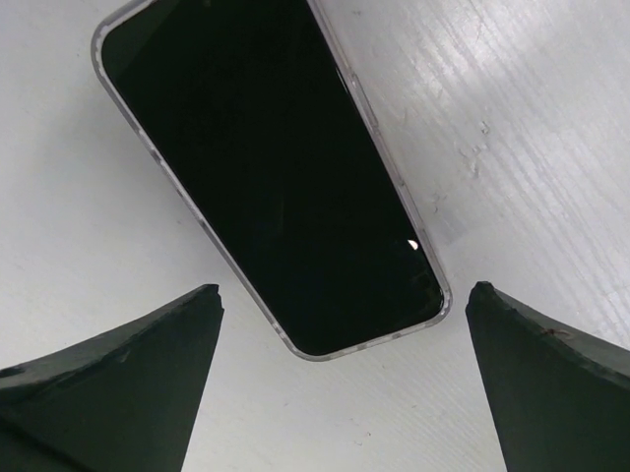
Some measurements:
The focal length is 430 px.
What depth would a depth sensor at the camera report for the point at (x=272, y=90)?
roughly 0.146 metres
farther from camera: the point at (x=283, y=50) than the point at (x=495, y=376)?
yes
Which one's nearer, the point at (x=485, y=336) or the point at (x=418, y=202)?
the point at (x=485, y=336)
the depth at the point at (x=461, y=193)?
roughly 0.159 metres
